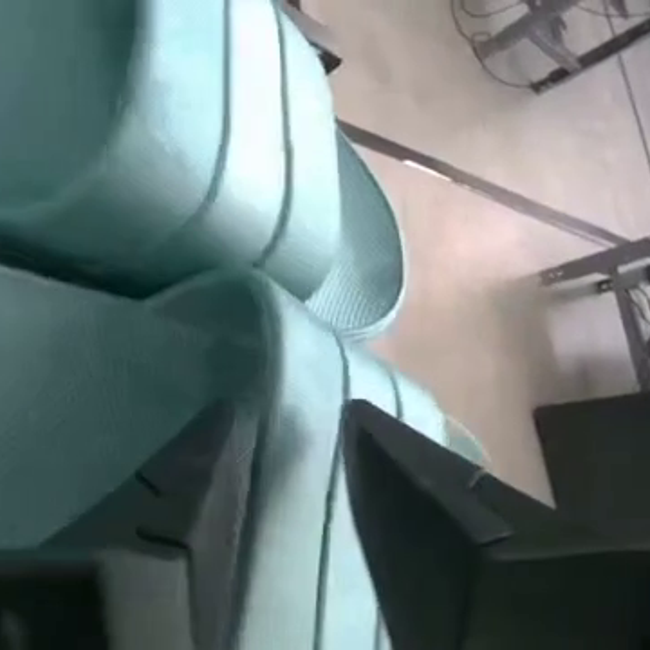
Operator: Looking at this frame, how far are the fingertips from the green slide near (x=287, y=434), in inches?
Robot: 0.3
